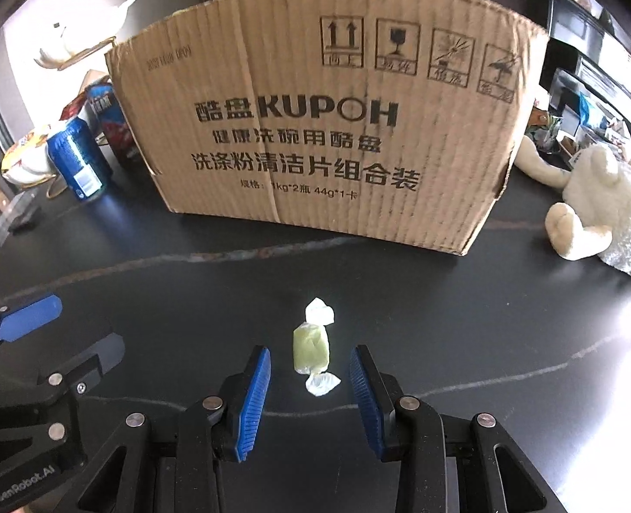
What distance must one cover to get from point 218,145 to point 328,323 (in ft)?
0.394

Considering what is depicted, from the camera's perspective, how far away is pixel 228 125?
12.5 centimetres

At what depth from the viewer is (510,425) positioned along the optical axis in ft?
0.319

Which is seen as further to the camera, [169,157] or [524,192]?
[524,192]

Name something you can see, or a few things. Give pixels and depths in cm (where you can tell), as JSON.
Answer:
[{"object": "white plush toy", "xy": [597, 199]}, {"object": "tall cardboard box", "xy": [328, 125], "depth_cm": 11.5}, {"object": "small pale green candy", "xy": [312, 349], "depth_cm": 12.6}, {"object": "black table", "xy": [480, 329], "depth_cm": 13.5}]

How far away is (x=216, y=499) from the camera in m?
0.036

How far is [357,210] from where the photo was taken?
0.507 feet

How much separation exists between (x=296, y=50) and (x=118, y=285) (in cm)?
20.2

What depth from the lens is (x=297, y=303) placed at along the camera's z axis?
0.154m

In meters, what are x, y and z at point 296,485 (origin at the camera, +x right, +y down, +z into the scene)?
(-0.009, 0.109, 0.093)

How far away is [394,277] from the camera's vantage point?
0.527 ft

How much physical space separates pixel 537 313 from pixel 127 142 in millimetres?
457

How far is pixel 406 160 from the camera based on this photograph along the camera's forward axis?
0.119 metres

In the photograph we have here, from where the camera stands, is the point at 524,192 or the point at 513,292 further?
the point at 524,192

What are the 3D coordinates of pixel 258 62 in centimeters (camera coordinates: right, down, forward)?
(-2.4, -8.7, 9.4)

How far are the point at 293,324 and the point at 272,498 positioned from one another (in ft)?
0.319

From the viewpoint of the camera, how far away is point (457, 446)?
0.193ft
